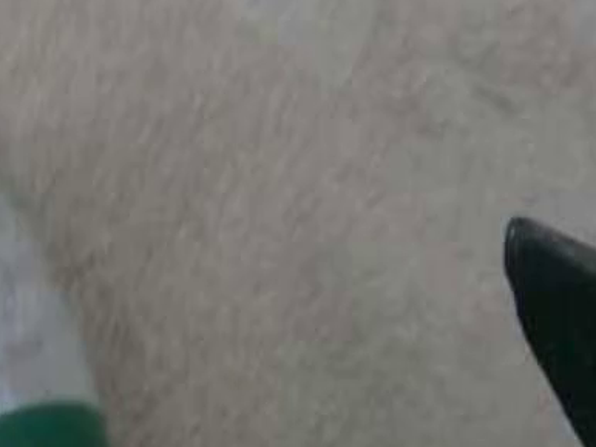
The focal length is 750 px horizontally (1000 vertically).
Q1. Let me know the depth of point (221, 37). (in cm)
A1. 22.1 cm

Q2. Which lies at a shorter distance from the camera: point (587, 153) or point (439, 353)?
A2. point (439, 353)

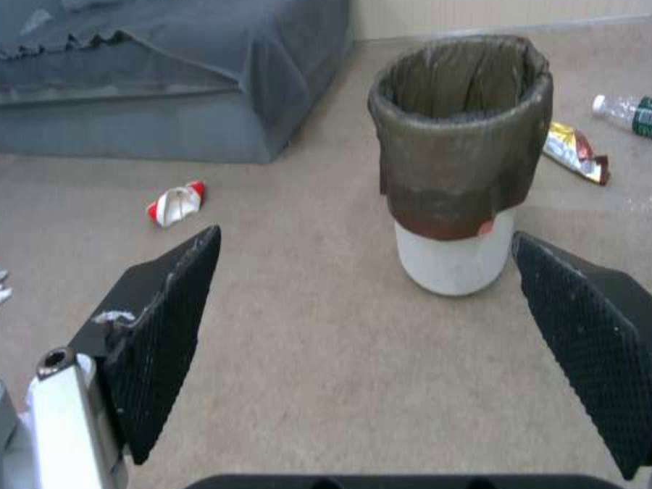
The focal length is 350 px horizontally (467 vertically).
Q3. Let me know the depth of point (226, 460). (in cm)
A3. 51.0 cm

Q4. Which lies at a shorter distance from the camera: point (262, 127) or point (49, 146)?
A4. point (262, 127)

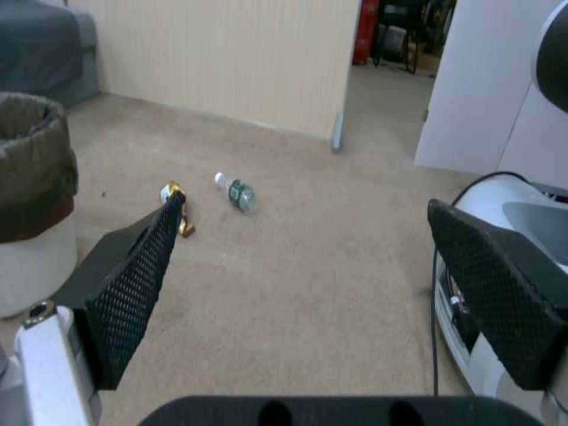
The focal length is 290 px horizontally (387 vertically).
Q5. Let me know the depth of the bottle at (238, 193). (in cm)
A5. 87.7 cm

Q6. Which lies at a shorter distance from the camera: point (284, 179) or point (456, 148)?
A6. point (284, 179)

